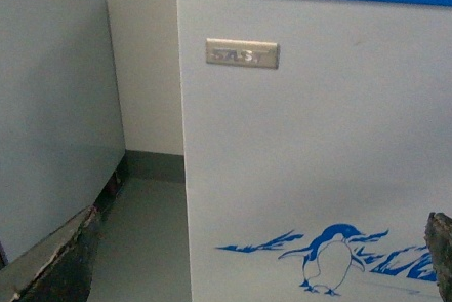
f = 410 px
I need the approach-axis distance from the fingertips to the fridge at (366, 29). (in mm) 277 mm
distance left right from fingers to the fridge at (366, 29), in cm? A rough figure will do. right by 11 cm
